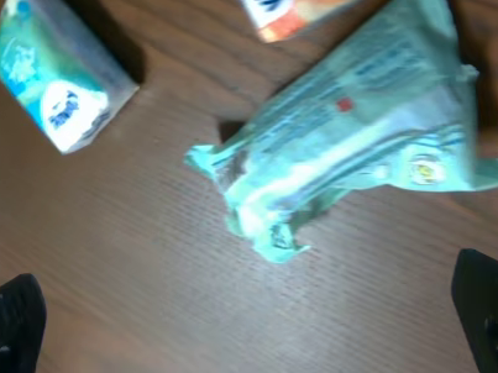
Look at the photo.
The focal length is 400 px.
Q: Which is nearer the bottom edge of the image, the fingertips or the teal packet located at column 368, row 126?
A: The fingertips.
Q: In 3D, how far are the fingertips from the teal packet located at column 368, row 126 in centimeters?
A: 7.8 cm.
